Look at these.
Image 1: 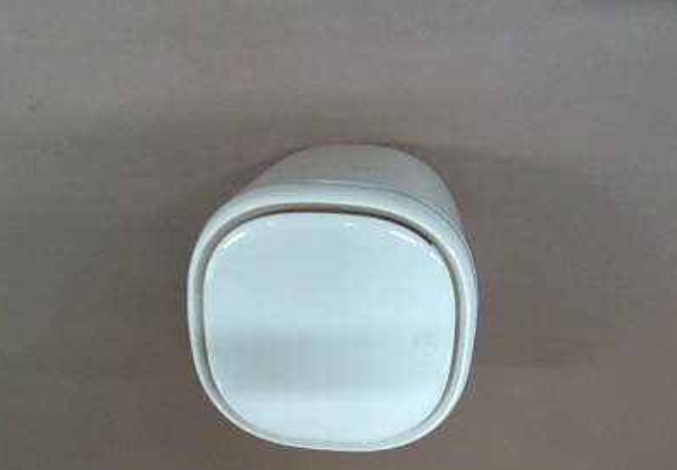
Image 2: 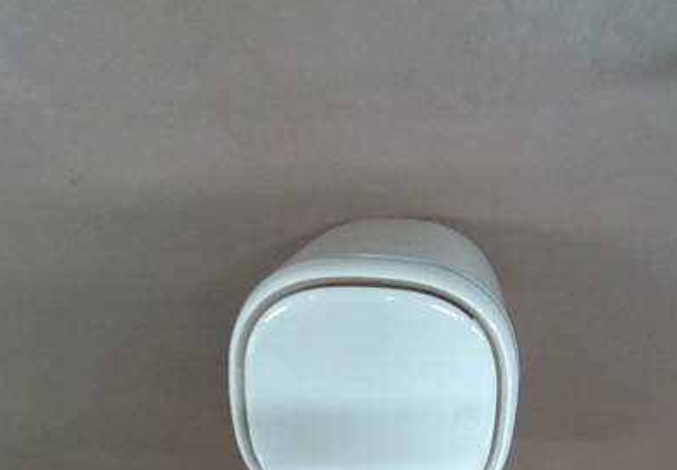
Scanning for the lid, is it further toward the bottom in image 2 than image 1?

yes

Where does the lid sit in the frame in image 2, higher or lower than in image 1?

lower

